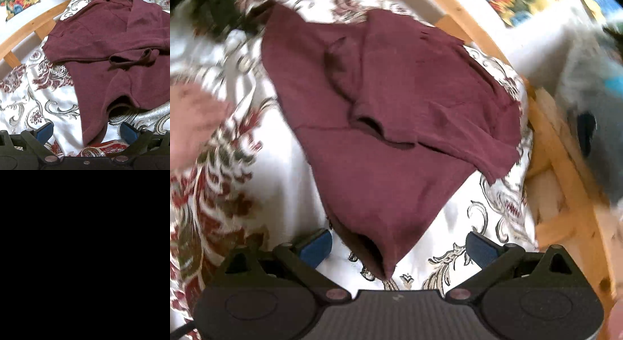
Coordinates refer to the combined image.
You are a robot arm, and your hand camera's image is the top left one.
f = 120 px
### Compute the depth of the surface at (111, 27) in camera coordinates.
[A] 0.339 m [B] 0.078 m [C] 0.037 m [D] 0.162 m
[A]

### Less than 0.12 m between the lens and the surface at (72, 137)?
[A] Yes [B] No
[B]

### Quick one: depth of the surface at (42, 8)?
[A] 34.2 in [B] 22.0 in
[B]

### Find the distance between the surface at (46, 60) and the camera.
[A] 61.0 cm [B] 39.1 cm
[B]

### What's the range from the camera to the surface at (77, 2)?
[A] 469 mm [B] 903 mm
[A]

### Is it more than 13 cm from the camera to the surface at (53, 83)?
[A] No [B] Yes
[B]

